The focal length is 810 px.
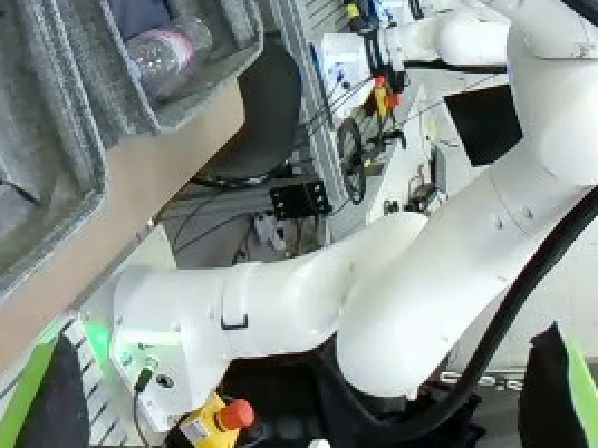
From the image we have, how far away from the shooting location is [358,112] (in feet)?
7.303

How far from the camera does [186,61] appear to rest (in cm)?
79.2

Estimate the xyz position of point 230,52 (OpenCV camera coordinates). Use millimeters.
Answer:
(-77, -194, 903)

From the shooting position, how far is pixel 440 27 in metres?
1.907

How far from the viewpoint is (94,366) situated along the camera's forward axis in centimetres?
92.0

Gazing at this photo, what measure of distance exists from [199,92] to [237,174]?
0.791 meters

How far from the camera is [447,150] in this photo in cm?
323.6

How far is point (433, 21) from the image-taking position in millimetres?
1928

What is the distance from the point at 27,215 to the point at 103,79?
0.455ft

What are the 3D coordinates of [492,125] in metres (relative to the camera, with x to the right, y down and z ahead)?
(0.723, -0.357, 2.953)

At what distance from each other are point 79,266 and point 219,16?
35.1 centimetres

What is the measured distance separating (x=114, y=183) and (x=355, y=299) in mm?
279

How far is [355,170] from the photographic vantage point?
2.214 m

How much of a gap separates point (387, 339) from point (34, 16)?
464 mm

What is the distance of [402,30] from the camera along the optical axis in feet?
6.562

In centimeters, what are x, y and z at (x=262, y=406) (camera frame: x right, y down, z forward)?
(-12.0, 62.3, 270.7)

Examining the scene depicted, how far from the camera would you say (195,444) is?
105.6cm

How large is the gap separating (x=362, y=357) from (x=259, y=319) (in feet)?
0.465
